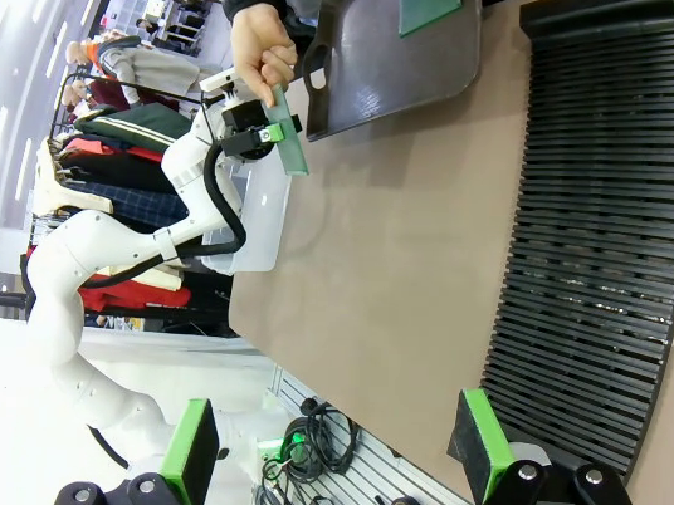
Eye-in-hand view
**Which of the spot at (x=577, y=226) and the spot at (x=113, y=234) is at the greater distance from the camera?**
spot at (x=113, y=234)

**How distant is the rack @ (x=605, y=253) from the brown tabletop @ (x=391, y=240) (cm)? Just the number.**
32

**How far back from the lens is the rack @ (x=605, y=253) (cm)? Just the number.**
34

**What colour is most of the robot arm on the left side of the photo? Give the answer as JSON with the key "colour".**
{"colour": "white"}

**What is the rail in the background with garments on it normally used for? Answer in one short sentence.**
It is used for hanging clothes.

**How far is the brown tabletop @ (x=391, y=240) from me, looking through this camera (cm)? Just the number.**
63

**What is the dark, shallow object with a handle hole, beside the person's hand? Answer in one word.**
Tray

